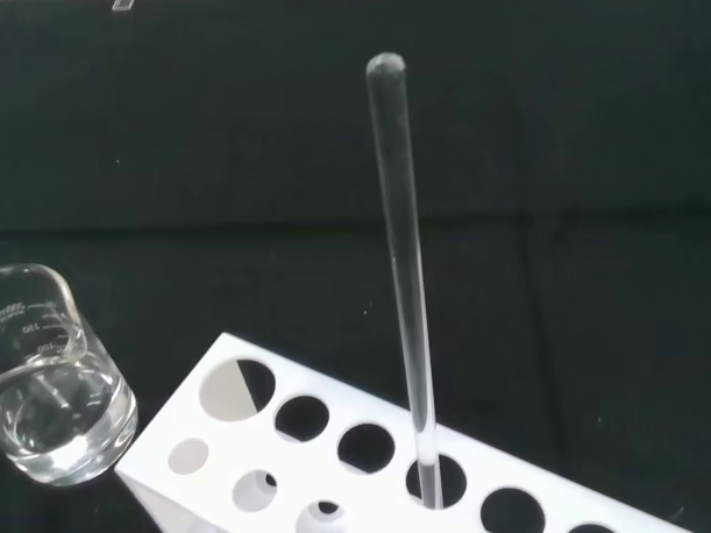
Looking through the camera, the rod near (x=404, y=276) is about 18.8 centimetres away.
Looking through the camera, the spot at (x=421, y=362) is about 21.4 centimetres away.
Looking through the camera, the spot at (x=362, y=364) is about 39.3 centimetres away.
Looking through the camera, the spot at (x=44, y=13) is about 69.1 centimetres away.
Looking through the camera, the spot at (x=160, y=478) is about 26.5 centimetres away.
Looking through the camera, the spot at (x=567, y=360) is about 38.4 centimetres away.
